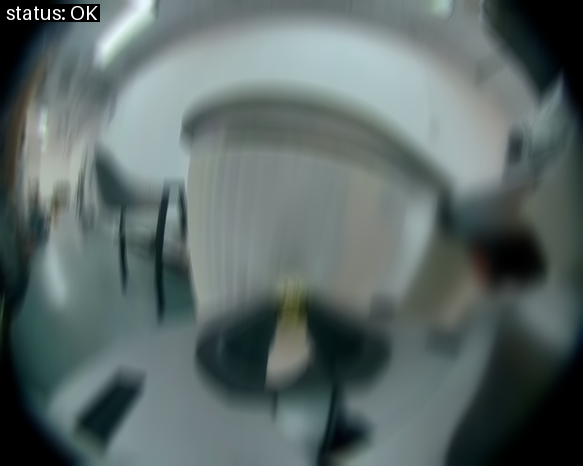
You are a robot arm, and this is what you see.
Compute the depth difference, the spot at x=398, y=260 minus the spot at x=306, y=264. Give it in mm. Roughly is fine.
~635 mm
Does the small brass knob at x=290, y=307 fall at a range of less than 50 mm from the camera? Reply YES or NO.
NO
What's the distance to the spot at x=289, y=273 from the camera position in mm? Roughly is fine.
~109 mm
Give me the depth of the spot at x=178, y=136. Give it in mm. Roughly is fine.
~719 mm
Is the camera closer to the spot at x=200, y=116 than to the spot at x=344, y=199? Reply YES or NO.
NO
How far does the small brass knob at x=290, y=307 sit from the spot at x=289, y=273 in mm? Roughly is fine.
~26 mm
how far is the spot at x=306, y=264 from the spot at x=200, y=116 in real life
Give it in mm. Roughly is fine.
~211 mm
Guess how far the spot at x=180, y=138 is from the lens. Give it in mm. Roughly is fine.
~722 mm
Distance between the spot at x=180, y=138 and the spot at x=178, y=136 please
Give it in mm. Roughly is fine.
~40 mm
